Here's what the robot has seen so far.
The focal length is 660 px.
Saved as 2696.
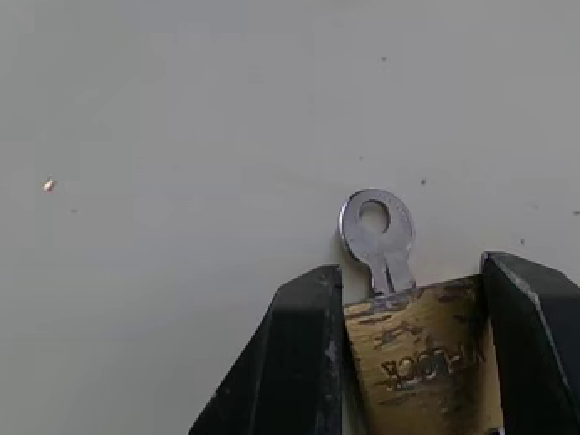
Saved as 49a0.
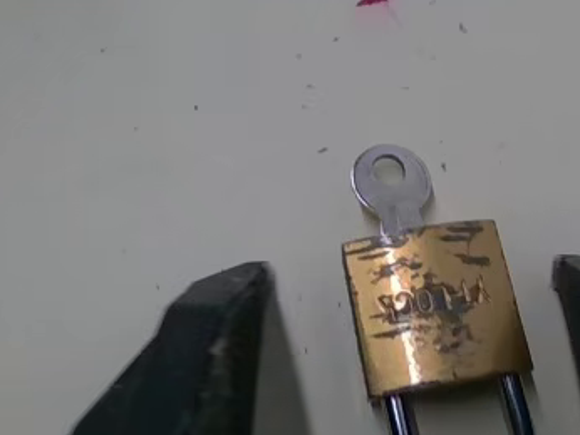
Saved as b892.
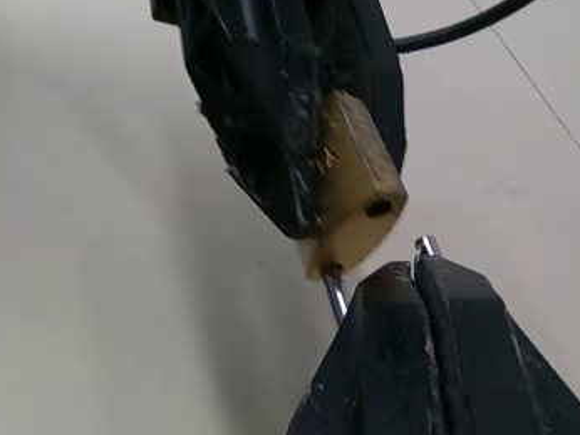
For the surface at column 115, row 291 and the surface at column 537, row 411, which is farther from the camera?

surface at column 115, row 291

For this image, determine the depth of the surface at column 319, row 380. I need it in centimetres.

7.0

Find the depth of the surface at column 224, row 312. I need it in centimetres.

24.2

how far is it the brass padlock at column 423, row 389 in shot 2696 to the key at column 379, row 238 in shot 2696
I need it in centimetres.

2.5

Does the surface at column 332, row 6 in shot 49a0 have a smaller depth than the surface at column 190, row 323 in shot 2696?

No.

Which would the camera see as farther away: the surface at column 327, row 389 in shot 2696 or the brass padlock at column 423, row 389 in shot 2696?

brass padlock at column 423, row 389 in shot 2696

